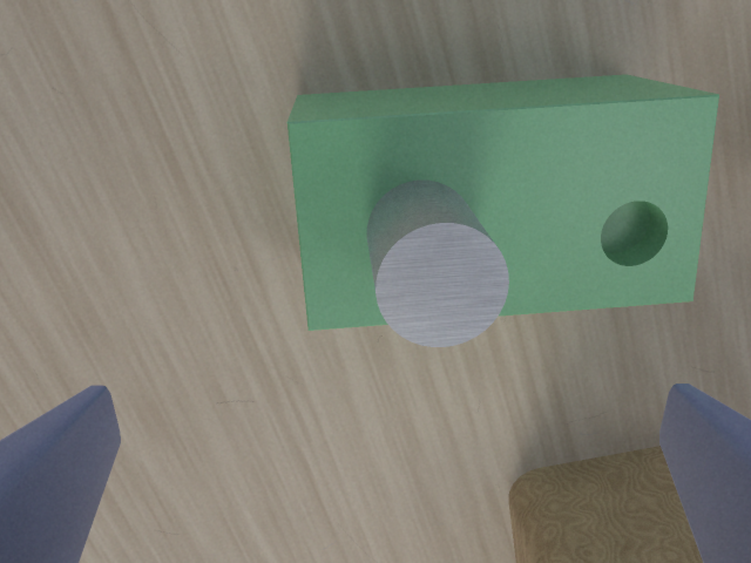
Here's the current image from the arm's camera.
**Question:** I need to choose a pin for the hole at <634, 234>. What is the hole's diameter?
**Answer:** 2.1 centimeters.

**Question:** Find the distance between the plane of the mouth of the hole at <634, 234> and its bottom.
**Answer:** 1.2 centimeters.

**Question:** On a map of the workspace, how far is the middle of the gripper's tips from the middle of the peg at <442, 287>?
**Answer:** 1.9 centimeters.

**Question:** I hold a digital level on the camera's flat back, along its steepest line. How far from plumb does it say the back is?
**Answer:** 68°.

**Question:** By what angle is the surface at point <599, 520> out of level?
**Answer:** 90°.

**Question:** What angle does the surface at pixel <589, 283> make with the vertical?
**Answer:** 90°.

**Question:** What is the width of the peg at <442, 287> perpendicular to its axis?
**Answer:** 3.2 centimeters.

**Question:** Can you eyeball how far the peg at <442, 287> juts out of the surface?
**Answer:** 4.2 centimeters.

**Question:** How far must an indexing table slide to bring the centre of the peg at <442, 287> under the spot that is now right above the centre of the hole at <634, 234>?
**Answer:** 6.4 centimeters.

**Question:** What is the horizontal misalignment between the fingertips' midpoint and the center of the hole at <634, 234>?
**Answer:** 8.1 centimeters.

